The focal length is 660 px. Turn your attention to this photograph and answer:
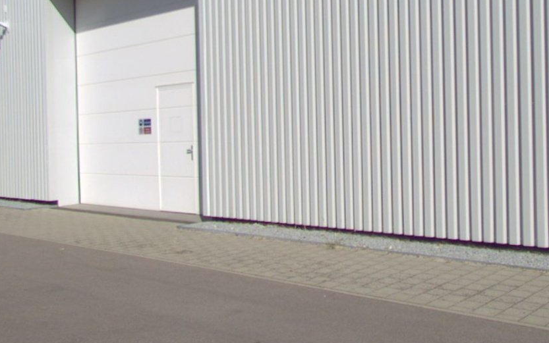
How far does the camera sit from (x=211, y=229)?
9.67 metres

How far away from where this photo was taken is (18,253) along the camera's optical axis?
887cm

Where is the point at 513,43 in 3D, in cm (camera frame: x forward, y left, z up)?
(664, -249, 130)

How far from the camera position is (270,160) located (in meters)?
9.30

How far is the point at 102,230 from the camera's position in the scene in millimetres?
10510

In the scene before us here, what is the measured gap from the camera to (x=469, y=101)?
7073mm

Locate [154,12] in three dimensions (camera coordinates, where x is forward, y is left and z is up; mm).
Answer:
(12157, 2199, 2853)

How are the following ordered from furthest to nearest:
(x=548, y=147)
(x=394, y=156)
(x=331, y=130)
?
1. (x=331, y=130)
2. (x=394, y=156)
3. (x=548, y=147)

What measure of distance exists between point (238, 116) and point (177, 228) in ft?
6.13

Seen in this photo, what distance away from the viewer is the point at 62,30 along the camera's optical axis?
554 inches

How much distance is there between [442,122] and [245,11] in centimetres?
362

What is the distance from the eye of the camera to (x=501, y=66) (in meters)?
6.77

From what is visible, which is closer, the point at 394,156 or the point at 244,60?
the point at 394,156

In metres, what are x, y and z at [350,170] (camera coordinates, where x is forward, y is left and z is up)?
(8.28, -0.96, 0.01)

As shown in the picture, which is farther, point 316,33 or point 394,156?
point 316,33

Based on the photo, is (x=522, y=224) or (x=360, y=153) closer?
(x=522, y=224)

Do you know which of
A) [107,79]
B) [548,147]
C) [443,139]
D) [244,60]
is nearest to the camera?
[548,147]

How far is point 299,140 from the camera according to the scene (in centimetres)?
887

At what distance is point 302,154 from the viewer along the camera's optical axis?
28.9 ft

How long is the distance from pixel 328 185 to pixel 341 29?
1965 millimetres

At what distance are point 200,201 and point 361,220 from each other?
4.05 metres

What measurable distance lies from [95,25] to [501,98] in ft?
30.7

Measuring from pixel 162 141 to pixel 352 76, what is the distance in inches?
198
